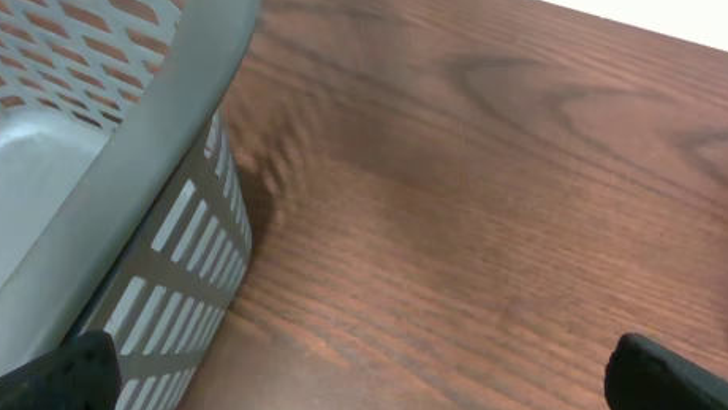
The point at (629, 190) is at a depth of 41cm.
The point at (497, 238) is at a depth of 40cm.
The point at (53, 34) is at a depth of 29cm.
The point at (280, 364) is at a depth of 37cm.
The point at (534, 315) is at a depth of 38cm.
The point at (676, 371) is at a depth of 8cm.
